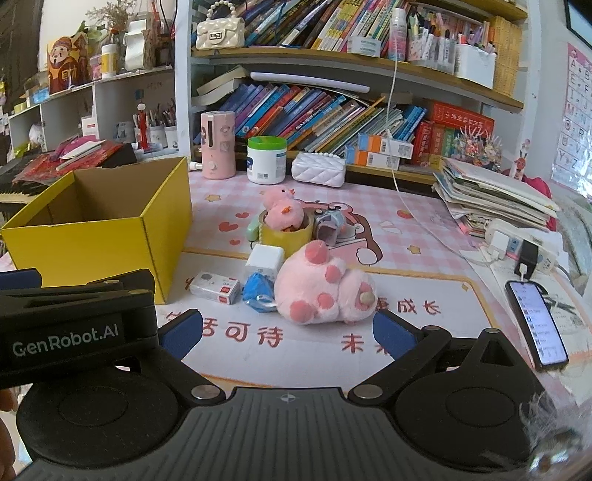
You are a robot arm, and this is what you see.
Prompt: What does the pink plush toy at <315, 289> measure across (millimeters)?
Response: 99 mm.

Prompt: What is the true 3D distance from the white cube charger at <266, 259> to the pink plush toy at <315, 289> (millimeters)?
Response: 107 mm.

